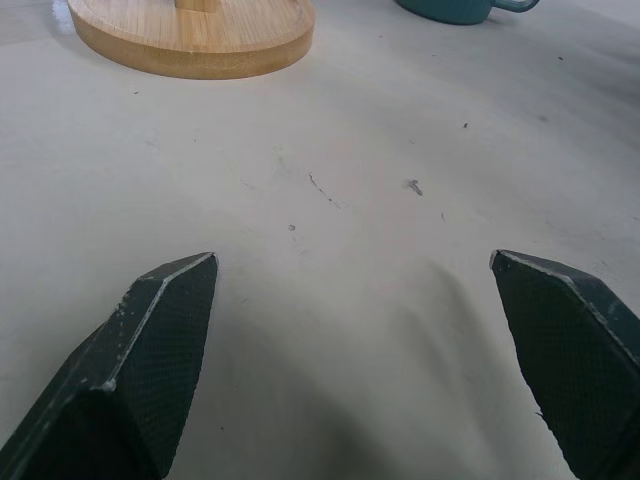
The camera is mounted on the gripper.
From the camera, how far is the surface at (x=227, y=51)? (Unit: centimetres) Approximately 18.3 cm.
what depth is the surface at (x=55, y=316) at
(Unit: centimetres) The camera is 10.1 cm from the surface at (x=55, y=316).
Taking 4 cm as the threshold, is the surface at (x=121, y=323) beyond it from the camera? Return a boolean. true
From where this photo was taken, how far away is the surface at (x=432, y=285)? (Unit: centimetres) 12.5 cm, roughly.
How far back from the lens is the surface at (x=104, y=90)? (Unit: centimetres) The camera is 17.4 cm from the surface at (x=104, y=90).
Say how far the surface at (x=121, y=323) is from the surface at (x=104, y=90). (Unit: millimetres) roughly 150 mm
